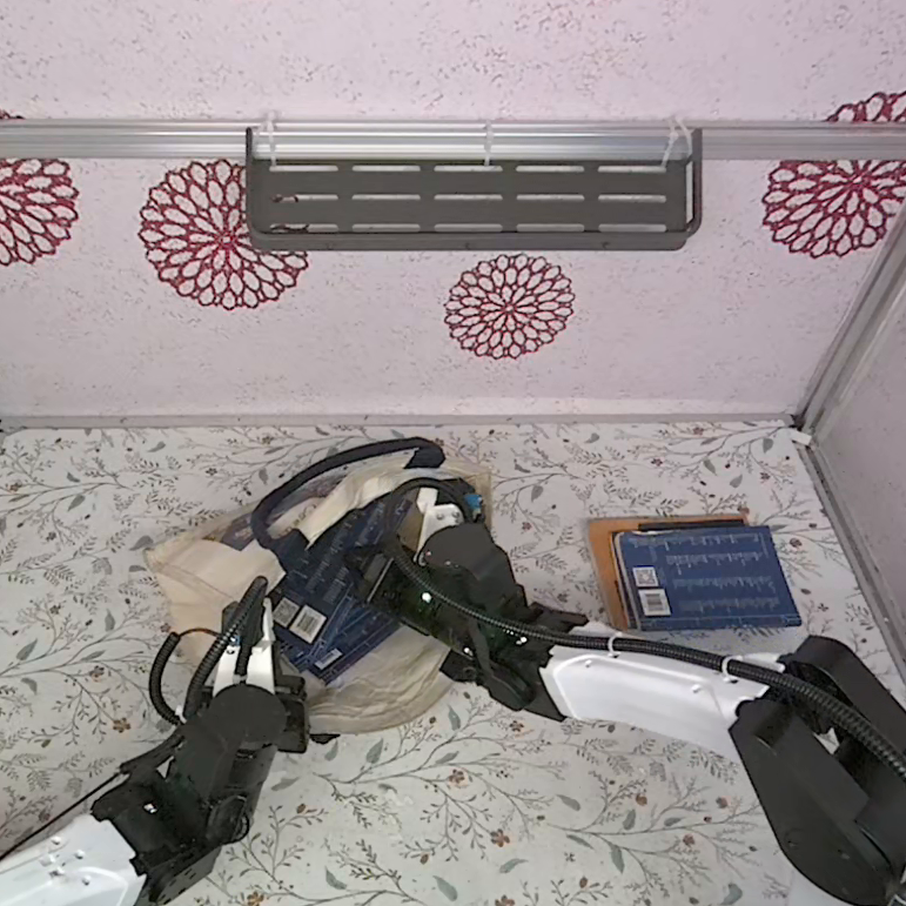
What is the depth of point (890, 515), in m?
1.105
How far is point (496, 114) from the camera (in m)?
0.944
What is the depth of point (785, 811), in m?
0.506
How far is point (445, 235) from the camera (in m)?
0.954
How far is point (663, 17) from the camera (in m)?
0.868
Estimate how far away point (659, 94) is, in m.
0.927
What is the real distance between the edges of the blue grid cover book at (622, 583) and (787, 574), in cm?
19.3
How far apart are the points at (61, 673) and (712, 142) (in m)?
0.916
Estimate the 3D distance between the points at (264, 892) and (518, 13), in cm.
89.2
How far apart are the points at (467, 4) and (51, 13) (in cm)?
40.8
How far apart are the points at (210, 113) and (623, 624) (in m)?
0.732
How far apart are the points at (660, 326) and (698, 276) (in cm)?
8.3
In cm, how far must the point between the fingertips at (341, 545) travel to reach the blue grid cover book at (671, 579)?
41.4
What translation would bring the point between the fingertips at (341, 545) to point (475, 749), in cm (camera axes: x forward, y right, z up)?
4.9, 14.2, -21.9
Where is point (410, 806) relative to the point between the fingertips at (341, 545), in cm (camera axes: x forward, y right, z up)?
0.4, 7.0, -26.5
